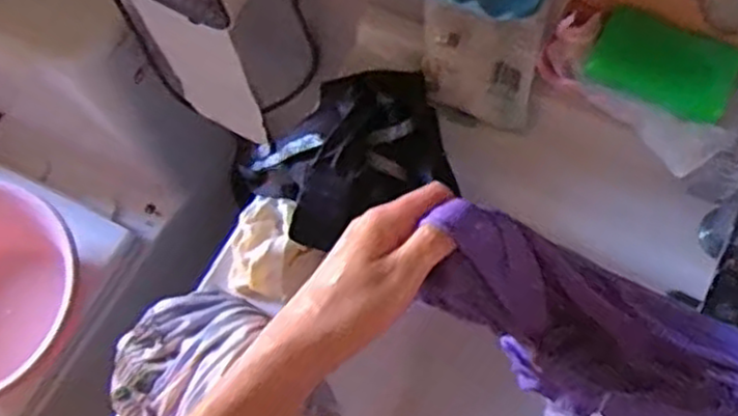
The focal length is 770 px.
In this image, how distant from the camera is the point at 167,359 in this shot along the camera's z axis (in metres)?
0.65

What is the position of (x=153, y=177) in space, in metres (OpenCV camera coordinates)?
(-0.373, -0.049, 1.383)

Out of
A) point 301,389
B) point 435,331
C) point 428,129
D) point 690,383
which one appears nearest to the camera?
point 301,389

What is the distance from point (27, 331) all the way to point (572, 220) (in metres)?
0.85

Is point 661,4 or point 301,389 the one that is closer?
point 301,389

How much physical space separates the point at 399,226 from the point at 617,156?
0.36 meters

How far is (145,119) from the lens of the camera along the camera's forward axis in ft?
4.27

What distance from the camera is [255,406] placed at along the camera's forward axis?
1.314 feet

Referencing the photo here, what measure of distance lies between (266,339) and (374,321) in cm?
6.0

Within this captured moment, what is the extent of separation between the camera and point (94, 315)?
1178 mm

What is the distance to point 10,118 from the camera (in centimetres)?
129.6

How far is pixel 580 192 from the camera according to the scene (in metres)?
0.73

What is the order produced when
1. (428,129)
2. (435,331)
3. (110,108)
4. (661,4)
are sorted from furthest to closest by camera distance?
(110,108) > (435,331) > (428,129) > (661,4)

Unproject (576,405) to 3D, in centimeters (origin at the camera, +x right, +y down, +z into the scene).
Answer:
(16.4, 15.5, 58.2)

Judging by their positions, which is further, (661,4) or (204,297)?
(204,297)

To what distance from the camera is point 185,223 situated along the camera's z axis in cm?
127.3

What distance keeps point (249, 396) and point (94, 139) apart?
1.03m

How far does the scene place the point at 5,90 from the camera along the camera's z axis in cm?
122.8

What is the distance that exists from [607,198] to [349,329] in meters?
0.40

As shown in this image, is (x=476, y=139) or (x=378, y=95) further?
(x=476, y=139)

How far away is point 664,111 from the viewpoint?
560 millimetres

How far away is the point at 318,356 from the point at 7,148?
43.82 inches

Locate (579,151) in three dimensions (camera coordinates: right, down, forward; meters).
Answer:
(0.203, -0.053, 0.725)
